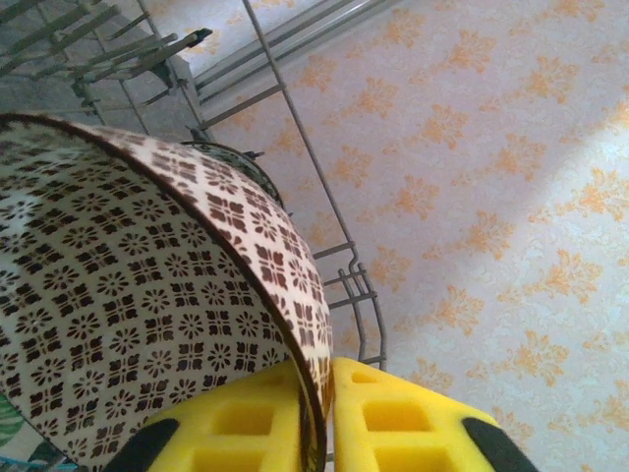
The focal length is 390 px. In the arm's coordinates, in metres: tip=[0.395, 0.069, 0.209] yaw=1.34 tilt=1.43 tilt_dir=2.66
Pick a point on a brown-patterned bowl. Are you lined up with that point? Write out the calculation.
Brown-patterned bowl: pixel (147, 315)
Spot straight below the gripper: (75, 444)
Error right in the image ≈ -0.007 m (measured in the arm's xy plane; from this camera angle, the point appears right of the landing spot)
Error up in the image ≈ 0.038 m
Image right, in the arm's axes = (cos(yaw), sin(yaw)) = (cos(1.34), sin(1.34)) = (0.229, 0.973)
Image up, in the arm's axes = (-sin(yaw), cos(yaw)) = (-0.973, 0.229)
Move = error right × image right + error up × image up = -0.007 × (0.229, 0.973) + 0.038 × (-0.973, 0.229) = (-0.039, 0.002) m
Goal = tip + move = (0.395, 0.069) + (-0.039, 0.002) = (0.356, 0.071) m
Length of the move = √((-0.039)² + 0.002²) = 0.039 m
Lined up (within 0.02 m)? 0.039 ≥ 0.02, so no
